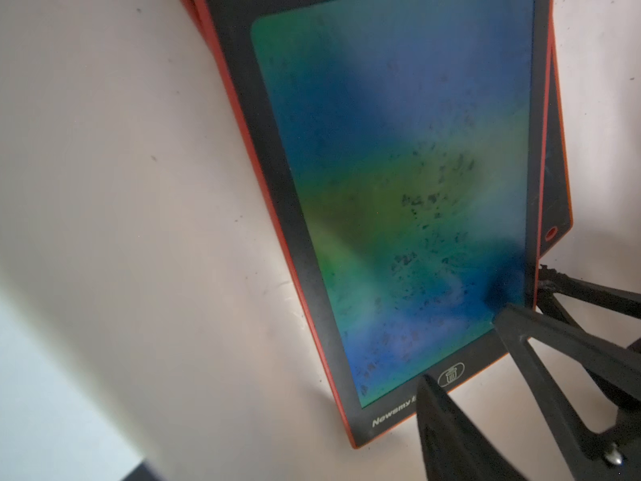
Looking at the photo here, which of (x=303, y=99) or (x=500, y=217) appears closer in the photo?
(x=303, y=99)

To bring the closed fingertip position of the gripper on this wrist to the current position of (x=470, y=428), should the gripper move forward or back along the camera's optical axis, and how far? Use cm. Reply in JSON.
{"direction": "back", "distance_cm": 2.7}

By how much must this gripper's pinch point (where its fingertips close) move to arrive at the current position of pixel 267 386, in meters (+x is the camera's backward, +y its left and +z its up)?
(-0.042, 0.030, -0.019)

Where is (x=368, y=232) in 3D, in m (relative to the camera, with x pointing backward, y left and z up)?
(-0.117, -0.021, 0.003)

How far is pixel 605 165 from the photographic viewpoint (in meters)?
0.178

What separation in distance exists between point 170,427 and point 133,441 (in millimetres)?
15

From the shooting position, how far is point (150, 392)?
4.69 inches

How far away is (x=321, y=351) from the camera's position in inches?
5.10

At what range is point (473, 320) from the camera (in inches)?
6.17

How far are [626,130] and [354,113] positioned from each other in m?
0.210

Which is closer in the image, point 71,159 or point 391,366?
point 71,159

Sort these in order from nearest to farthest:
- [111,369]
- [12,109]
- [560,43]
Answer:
[12,109] < [111,369] < [560,43]

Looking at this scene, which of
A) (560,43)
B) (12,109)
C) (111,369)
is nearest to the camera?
(12,109)

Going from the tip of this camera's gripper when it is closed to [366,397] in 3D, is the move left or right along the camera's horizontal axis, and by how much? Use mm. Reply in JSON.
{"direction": "right", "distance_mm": 21}

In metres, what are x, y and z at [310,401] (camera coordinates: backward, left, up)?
(-0.150, 0.005, -0.083)

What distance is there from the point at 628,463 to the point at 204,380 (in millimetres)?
188

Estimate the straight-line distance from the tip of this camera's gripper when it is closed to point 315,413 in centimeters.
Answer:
7.2

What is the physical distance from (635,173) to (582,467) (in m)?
0.196

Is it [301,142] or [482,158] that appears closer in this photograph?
[301,142]

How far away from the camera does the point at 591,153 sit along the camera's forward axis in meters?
0.170

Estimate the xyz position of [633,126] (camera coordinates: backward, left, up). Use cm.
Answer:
(-17.5, -21.4, 7.3)

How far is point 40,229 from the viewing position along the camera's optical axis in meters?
0.091

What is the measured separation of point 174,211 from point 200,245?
0.050ft

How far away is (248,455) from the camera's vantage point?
0.482 feet

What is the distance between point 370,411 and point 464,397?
0.095 m

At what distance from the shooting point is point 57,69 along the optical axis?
0.080 m

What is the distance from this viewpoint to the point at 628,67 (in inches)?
6.15
